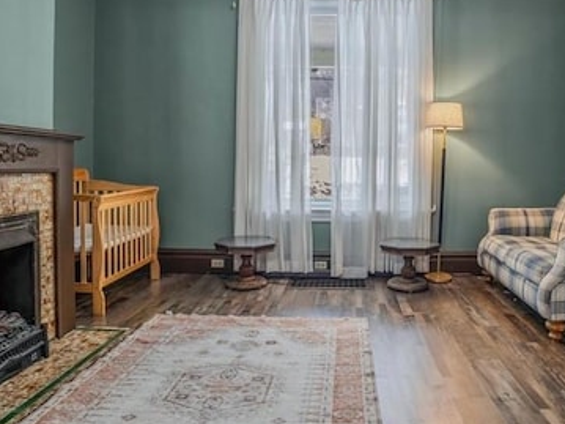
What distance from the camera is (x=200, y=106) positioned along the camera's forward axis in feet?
16.6

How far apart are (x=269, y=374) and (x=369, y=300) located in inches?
61.5

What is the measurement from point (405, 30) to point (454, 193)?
5.10 feet

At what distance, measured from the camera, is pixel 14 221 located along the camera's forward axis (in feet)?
9.47

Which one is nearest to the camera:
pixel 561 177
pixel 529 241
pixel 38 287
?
pixel 38 287

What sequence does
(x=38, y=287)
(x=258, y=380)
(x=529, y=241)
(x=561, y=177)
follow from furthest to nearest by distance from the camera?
(x=561, y=177)
(x=529, y=241)
(x=38, y=287)
(x=258, y=380)

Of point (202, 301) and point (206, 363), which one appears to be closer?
point (206, 363)

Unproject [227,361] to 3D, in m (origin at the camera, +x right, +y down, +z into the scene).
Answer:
(-0.27, 0.76, 2.87)

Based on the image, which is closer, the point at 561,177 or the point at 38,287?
the point at 38,287

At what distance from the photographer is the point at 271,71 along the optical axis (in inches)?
190

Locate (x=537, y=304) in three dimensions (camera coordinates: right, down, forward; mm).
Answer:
(1528, 558, 3076)

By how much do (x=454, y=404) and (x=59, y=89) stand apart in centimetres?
392

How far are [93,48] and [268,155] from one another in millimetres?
1932

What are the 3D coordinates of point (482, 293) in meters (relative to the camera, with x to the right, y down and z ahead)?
(1.60, 0.65, 4.14)

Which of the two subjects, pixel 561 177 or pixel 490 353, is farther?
pixel 561 177

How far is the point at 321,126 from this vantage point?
4983 millimetres

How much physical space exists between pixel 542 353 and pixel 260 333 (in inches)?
63.8

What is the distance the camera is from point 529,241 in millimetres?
3900

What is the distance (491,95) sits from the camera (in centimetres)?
470

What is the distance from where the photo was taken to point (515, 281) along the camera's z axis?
11.4 ft

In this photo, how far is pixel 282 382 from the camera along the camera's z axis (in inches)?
102

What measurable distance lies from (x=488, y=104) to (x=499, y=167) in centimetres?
60

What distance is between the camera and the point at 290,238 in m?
4.90
